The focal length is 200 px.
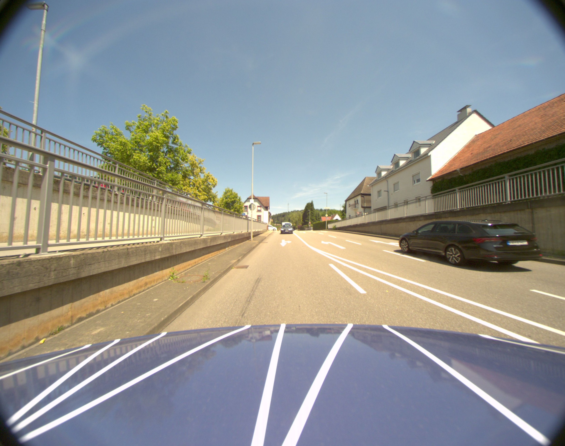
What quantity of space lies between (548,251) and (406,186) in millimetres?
24217

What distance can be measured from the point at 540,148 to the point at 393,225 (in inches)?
379

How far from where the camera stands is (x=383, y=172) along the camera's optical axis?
31.7 meters

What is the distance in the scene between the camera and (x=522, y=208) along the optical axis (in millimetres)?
7942

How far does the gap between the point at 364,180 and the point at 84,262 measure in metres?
45.6

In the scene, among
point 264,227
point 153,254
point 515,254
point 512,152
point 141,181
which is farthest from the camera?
point 264,227

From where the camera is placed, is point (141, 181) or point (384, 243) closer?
point (141, 181)

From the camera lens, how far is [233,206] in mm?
40255

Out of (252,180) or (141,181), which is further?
(252,180)

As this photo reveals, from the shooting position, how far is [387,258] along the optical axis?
8627mm

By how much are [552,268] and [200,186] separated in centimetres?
2693

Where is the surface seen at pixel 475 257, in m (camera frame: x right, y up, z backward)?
(5.61, -0.94, -5.78)

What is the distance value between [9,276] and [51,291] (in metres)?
0.40

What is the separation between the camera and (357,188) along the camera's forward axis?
43.6 meters

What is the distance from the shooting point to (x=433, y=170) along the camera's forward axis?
2141cm

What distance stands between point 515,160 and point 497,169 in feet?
3.46

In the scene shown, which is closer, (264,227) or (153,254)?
(153,254)

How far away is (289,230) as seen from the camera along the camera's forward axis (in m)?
28.8

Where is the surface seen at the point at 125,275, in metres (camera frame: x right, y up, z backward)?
(-2.83, -0.89, -3.55)

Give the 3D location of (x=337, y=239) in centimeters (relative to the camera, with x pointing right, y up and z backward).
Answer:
(480, -131, -1773)

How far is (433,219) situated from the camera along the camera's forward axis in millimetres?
12644

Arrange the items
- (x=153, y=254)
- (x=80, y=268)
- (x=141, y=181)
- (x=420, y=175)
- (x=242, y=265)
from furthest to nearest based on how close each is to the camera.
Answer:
1. (x=420, y=175)
2. (x=141, y=181)
3. (x=242, y=265)
4. (x=153, y=254)
5. (x=80, y=268)

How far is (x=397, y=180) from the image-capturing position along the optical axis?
27619 millimetres
